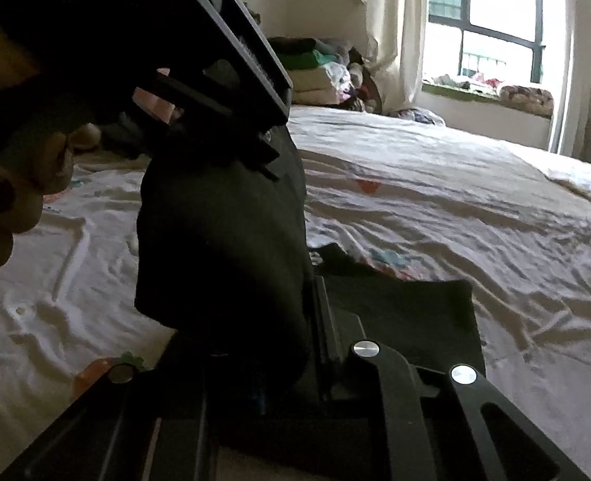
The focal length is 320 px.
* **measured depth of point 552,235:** 42.9 centimeters
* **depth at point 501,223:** 45.8 centimeters
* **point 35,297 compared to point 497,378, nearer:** Point 497,378
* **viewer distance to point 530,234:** 43.3 centimeters
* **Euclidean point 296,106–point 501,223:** 133.0 centimeters
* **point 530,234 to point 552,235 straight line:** 5.7 centimeters
